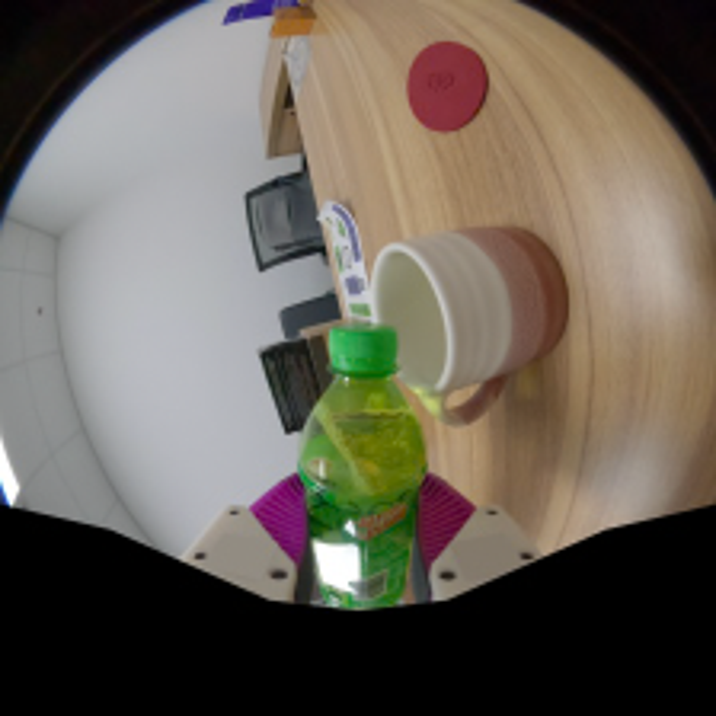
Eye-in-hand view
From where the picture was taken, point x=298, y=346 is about 387 mm away.
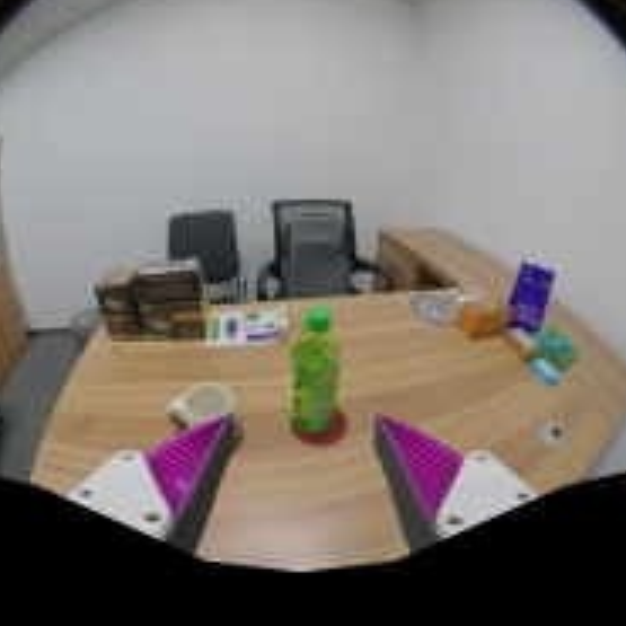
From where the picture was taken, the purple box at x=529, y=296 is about 639 mm away.
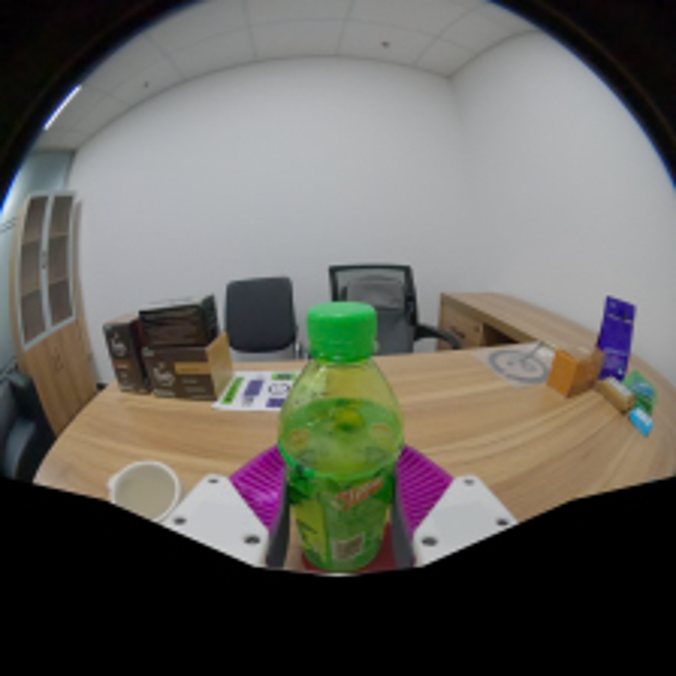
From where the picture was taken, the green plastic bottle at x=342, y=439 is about 95 mm away.
